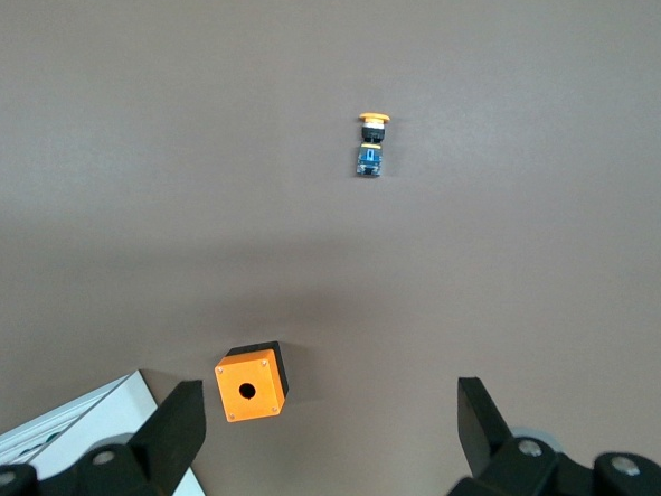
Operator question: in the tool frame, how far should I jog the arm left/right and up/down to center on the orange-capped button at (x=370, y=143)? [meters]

Go 0.029 m to the right and 0.121 m up.

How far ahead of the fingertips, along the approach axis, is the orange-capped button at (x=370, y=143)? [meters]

Approximately 0.396 m.

